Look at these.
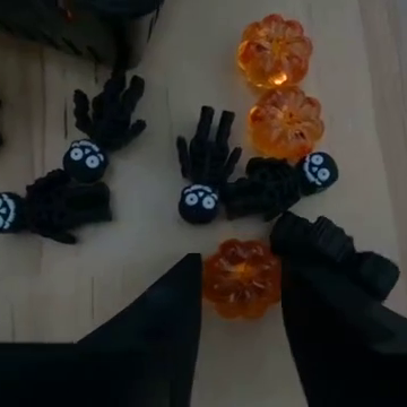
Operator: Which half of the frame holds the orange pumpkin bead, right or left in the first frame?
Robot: Right.
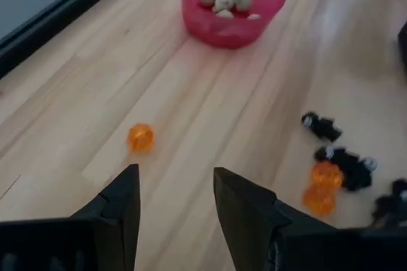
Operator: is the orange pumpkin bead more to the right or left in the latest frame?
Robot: Right.
